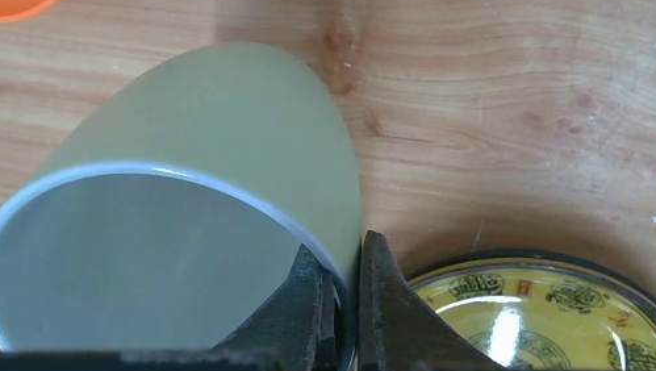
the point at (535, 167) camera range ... 216 mm
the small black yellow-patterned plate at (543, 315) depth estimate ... 232 mm
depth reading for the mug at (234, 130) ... 117 mm
